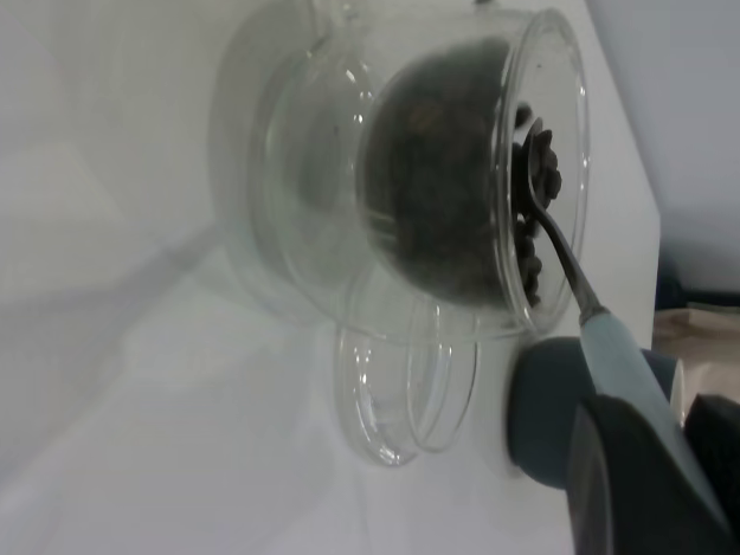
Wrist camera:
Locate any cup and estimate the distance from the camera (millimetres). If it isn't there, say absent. (x=343, y=169), 263 millimetres
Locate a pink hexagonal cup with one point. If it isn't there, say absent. absent
